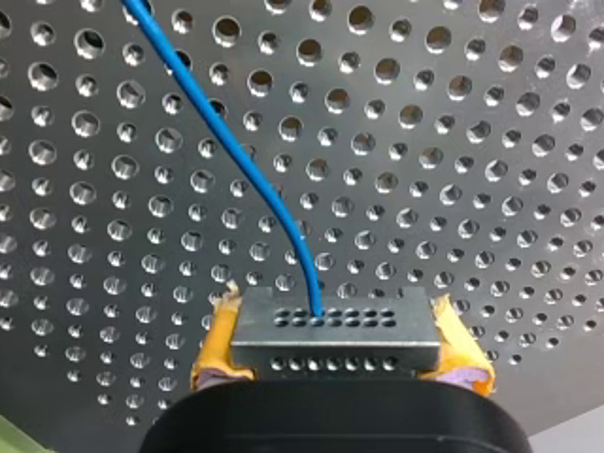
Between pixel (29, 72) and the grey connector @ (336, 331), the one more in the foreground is the grey connector @ (336, 331).
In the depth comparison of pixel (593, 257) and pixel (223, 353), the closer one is pixel (223, 353).
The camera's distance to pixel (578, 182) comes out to 23.4 centimetres.
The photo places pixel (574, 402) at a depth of 31.4 centimetres.
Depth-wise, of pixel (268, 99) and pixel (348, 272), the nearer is pixel (268, 99).
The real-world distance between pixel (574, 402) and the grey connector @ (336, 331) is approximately 26.4 centimetres.
